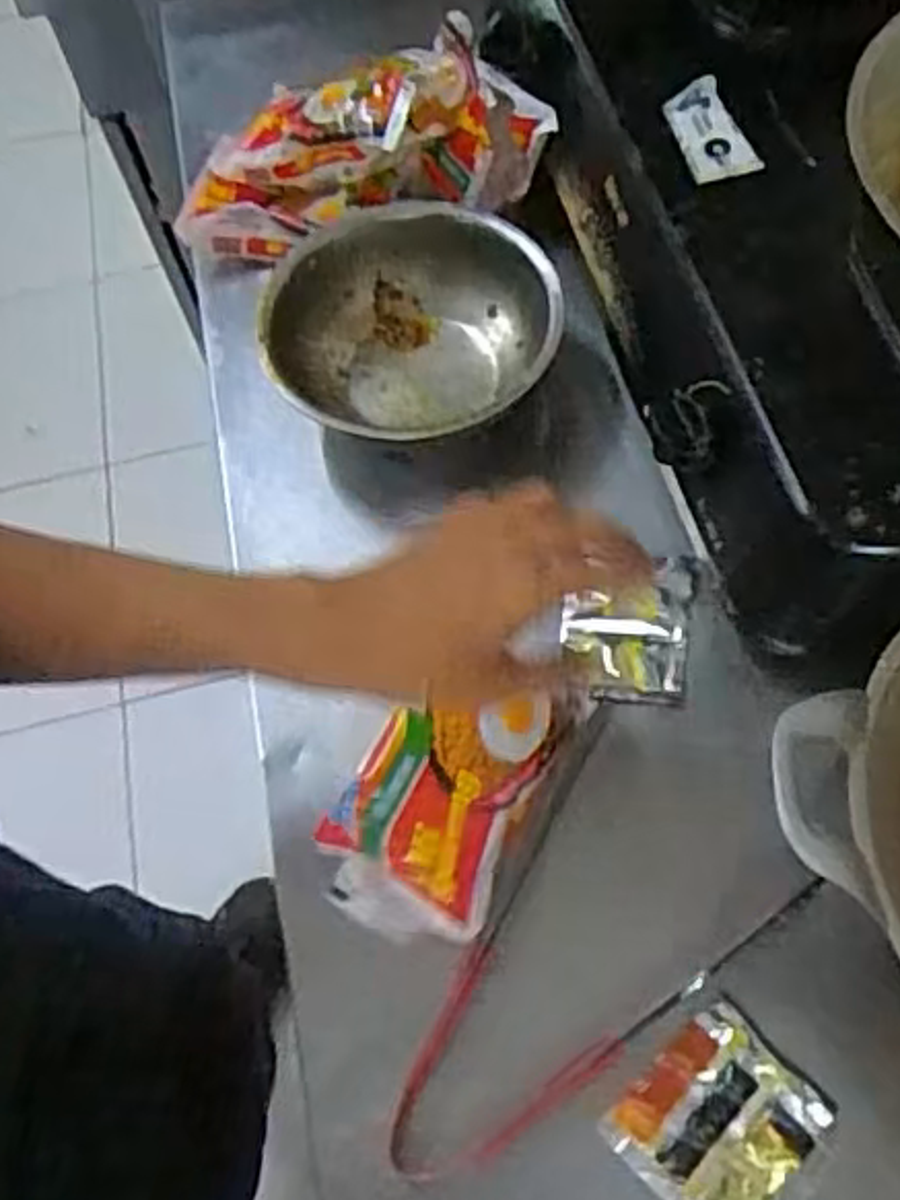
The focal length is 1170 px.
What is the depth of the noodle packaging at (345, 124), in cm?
80.1
